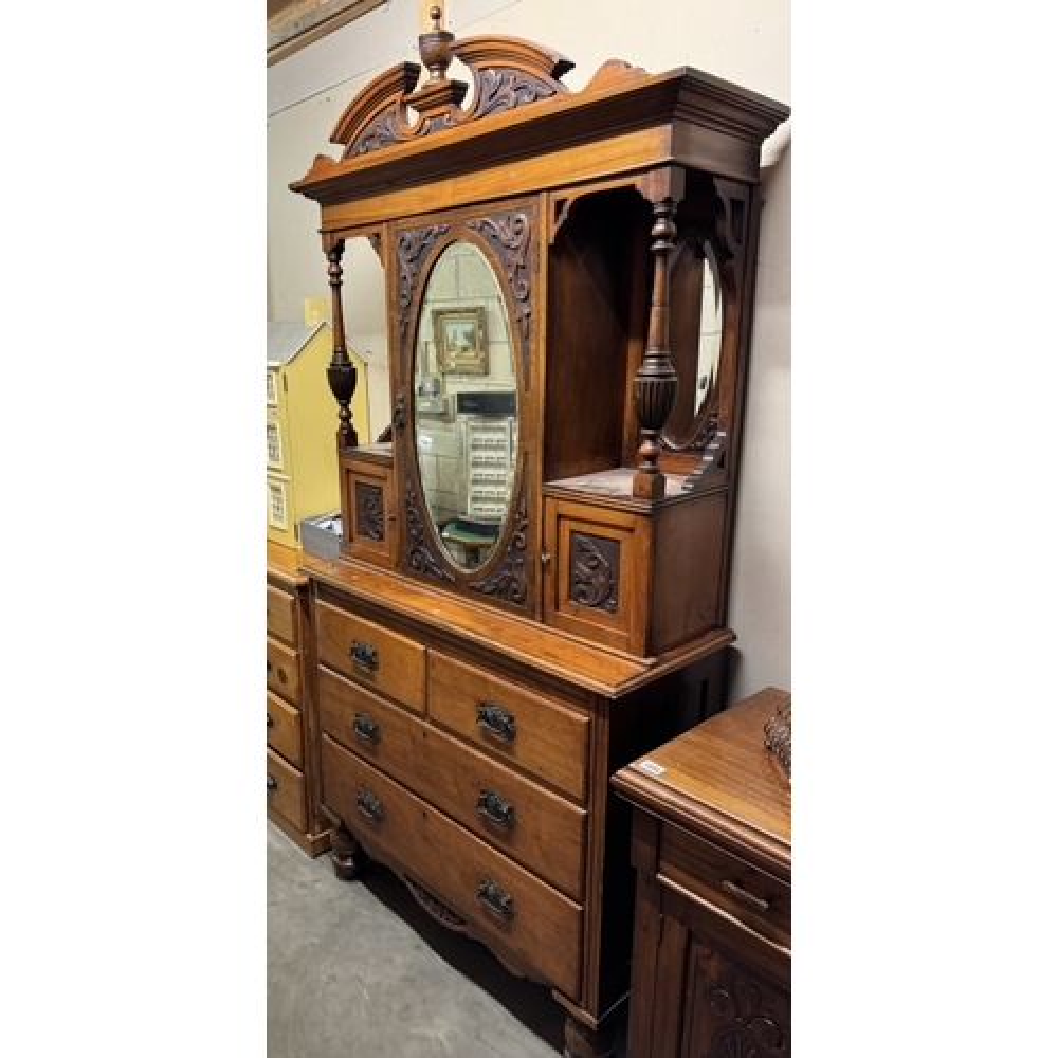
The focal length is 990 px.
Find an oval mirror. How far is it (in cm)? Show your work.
Pixel: (464, 405)
Endpoints: (460, 240), (468, 566)
Apparent size = √((468 - 460)² + (566 - 240)²) = 326 px
Real size ≈ 68.3 cm
Depth = focal length × real size / apparent size = 990 × 68.3 / 326 = 207.4 cm
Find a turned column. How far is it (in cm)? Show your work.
Pixel: (657, 362)
Endpoints: (648, 498), (667, 197)
Apparent size = √((667 - 648)² + (498 - 197)²) = 302 px
Real size ≈ 51.3 cm
Depth = focal length × real size / apparent size = 990 × 51.3 / 302 = 168.2 cm
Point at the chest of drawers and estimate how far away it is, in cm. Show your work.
Pixel: (290, 705)
Endpoints: (280, 544), (305, 851)
Apparent size = √((305 - 280)² + (851 - 544)²) = 308 px
Real size ≈ 82.9 cm
Depth = focal length × real size / apparent size = 990 × 82.9 / 308 = 266.5 cm
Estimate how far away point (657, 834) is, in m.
1.661
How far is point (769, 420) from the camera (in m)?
1.927
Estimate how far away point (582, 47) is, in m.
2.101
